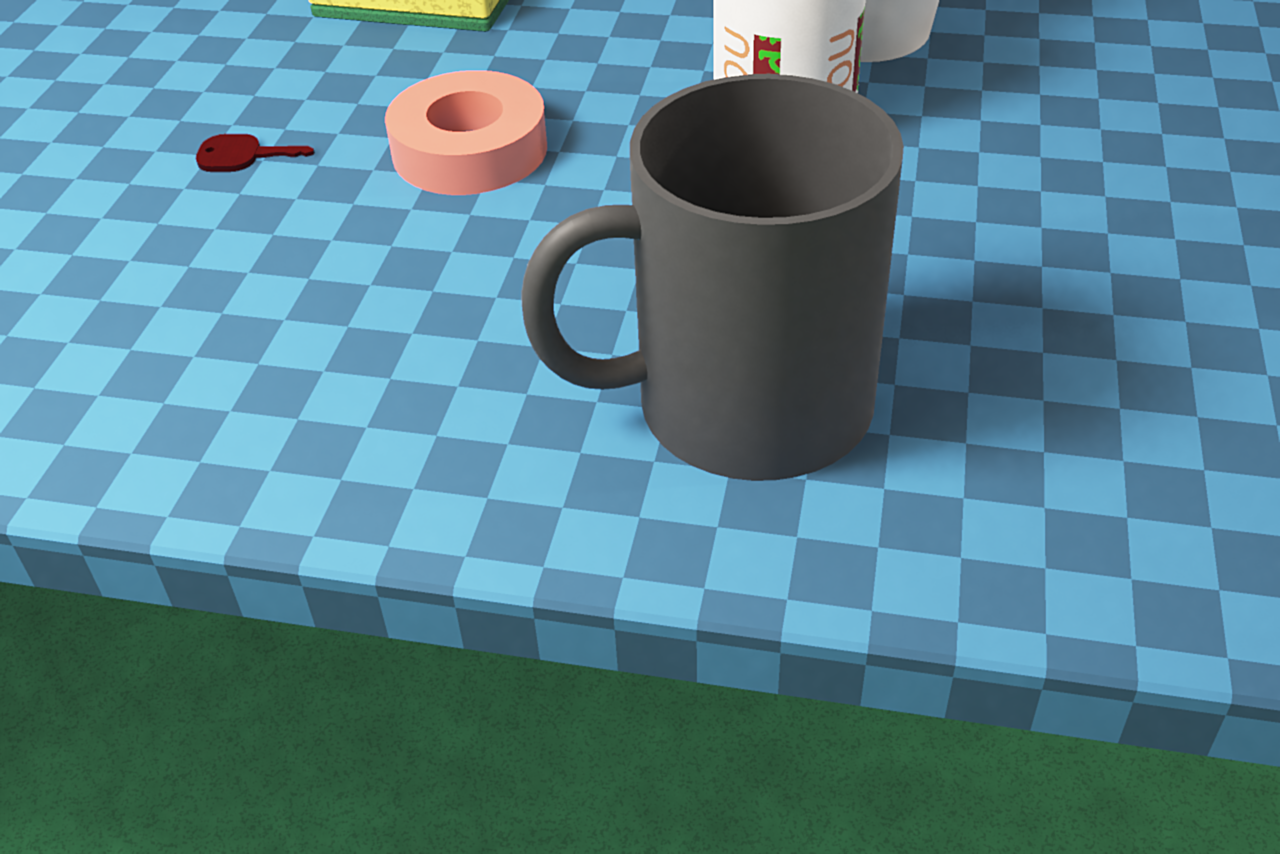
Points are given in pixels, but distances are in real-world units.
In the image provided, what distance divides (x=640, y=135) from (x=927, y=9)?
267 mm

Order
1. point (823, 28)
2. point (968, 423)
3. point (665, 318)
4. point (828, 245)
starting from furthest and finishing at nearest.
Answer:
point (823, 28) → point (968, 423) → point (665, 318) → point (828, 245)

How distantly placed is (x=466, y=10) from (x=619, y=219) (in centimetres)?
29.6

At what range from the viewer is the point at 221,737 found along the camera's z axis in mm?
1109

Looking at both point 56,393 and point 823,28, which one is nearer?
point 56,393

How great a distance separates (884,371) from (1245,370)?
0.400 ft

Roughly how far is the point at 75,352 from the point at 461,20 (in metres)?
0.258

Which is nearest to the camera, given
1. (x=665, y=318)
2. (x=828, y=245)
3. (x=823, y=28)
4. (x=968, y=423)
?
(x=828, y=245)

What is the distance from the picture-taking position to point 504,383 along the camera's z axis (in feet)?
1.569

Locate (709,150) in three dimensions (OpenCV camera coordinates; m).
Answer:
(0.022, -0.088, 0.440)

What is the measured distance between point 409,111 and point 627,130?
0.092m

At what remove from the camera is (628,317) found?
0.502m

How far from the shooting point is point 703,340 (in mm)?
406

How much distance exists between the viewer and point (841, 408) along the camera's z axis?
42.9 cm

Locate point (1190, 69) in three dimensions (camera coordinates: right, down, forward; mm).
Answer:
(244, -158, 611)

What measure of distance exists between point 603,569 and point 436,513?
0.059 m

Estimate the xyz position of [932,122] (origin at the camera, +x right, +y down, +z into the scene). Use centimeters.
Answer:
(12.5, -13.0, 58.8)

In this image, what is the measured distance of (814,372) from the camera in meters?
0.412

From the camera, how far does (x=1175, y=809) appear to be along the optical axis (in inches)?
40.68

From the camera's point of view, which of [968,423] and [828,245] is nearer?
[828,245]

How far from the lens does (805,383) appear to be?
1.357 feet

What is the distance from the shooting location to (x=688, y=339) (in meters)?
0.410
